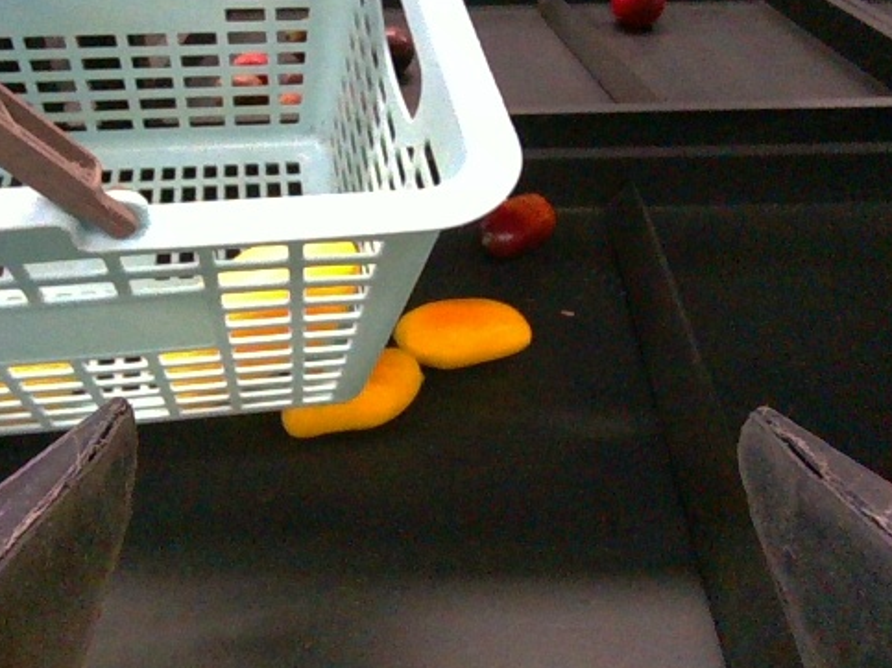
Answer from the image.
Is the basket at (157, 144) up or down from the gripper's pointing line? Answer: down
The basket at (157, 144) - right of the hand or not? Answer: nope
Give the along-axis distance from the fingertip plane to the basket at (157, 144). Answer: roughly 386 millimetres
